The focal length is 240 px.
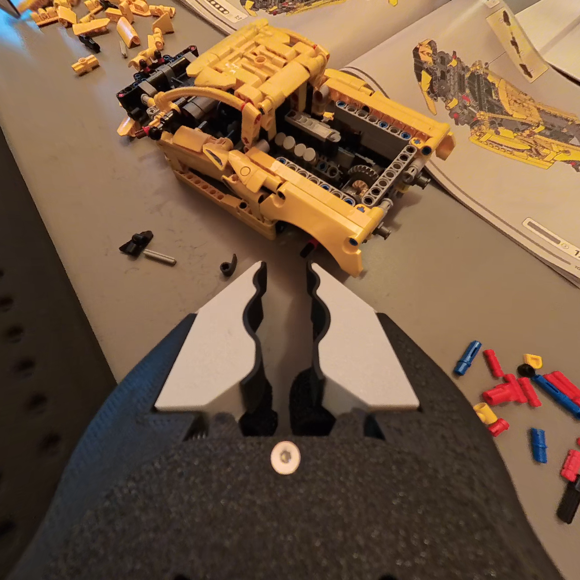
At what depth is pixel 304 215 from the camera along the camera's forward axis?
0.436 ft

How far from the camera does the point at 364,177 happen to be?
166 millimetres

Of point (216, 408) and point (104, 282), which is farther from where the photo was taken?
point (104, 282)

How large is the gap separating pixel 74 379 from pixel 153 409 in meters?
0.105

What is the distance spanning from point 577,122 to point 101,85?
43.8 cm

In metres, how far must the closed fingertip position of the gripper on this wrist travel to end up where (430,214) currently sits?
0.119

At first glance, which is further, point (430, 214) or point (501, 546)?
point (430, 214)

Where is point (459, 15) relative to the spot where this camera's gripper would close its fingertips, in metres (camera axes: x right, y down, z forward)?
(0.153, -0.231, 0.066)

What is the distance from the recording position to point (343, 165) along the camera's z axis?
16.4 cm

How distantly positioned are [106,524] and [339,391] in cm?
5.3

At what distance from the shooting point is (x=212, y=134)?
168 mm

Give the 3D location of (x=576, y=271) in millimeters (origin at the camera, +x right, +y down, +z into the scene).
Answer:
(191, -13, 162)

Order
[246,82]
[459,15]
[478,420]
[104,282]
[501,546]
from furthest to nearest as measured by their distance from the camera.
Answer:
[459,15]
[104,282]
[246,82]
[478,420]
[501,546]

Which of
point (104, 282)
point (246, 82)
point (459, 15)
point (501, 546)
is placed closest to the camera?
point (501, 546)

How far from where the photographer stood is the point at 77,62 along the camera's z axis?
0.247m

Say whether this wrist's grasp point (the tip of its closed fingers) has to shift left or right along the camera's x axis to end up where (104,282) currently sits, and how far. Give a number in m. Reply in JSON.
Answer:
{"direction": "left", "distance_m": 0.125}

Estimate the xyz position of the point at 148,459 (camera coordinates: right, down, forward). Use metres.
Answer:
(-0.031, 0.037, 0.053)

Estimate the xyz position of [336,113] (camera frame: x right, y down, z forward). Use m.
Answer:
(0.032, -0.120, 0.165)

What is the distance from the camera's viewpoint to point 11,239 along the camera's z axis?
15.8 cm

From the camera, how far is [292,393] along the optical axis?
0.464 feet

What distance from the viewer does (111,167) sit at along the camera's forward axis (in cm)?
20.1

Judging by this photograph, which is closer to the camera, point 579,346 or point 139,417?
point 139,417

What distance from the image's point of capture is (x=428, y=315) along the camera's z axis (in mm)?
157

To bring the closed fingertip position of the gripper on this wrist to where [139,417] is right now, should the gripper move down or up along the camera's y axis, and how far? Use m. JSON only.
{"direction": "down", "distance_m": 0.047}

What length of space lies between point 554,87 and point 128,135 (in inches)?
15.27

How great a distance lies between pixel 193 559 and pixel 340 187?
0.180m

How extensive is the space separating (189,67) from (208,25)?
0.710 ft
